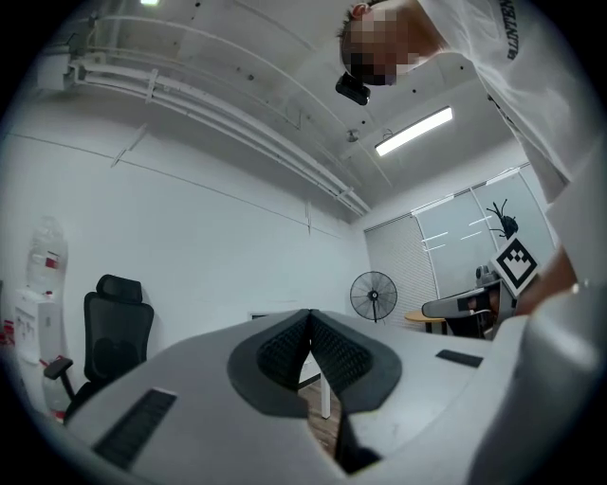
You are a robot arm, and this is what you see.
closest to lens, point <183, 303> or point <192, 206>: point <183, 303>
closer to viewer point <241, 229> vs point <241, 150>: point <241, 229>
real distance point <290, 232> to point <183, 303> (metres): 1.42
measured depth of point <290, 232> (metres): 1.91
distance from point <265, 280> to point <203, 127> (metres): 2.21
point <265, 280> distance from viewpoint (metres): 1.44
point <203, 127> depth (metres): 1.40
